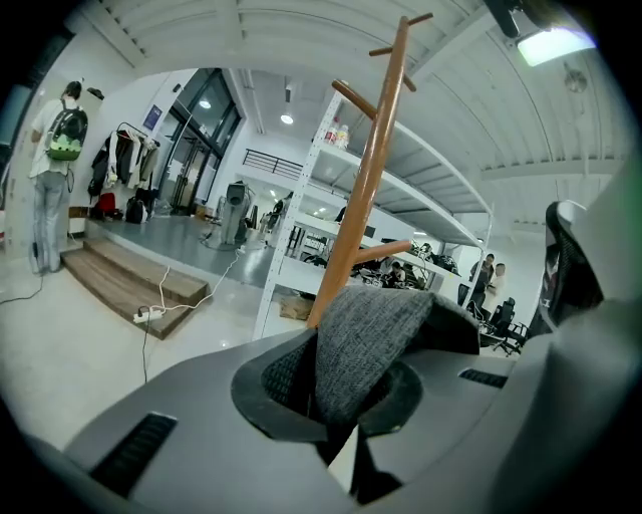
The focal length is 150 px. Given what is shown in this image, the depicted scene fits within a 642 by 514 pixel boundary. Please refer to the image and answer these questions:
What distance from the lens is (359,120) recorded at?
0.845m

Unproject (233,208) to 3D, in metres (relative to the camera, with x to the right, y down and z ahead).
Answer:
(-1.508, -0.813, 2.349)

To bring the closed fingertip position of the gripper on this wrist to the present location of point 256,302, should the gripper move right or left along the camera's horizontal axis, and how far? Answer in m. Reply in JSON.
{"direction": "left", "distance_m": 0.680}

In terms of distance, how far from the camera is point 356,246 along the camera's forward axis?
180 mm

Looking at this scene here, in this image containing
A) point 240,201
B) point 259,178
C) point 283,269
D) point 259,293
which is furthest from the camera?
point 259,178

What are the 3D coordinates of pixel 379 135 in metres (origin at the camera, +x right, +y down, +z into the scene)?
(0.077, -0.156, 0.159)

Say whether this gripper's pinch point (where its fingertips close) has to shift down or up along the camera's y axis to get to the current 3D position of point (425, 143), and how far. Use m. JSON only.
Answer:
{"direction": "up", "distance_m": 0.860}

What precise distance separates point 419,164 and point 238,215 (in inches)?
104.90

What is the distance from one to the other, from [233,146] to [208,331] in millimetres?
6608

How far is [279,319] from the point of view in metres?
1.138

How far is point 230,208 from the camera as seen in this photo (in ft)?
7.698

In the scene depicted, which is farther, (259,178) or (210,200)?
(259,178)

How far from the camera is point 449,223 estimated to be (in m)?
0.971

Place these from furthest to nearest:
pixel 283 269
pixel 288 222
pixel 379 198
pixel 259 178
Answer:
pixel 259 178
pixel 379 198
pixel 283 269
pixel 288 222

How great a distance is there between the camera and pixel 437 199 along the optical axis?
1495 mm

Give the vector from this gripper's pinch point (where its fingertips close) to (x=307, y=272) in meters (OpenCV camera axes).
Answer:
(-0.104, 0.075, 0.998)

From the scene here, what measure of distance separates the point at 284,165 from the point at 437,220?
6.702 m

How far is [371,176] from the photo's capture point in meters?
0.169

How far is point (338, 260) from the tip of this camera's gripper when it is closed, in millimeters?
87

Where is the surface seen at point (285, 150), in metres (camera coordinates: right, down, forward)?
(-1.560, -4.682, 5.859)

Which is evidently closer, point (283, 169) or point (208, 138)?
point (208, 138)

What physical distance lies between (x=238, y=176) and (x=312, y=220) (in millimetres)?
7025

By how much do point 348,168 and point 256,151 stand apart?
274.68 inches

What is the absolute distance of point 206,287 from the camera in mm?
1224

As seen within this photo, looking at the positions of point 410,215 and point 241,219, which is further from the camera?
point 241,219

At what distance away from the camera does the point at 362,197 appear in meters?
0.172

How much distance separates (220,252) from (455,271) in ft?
9.606
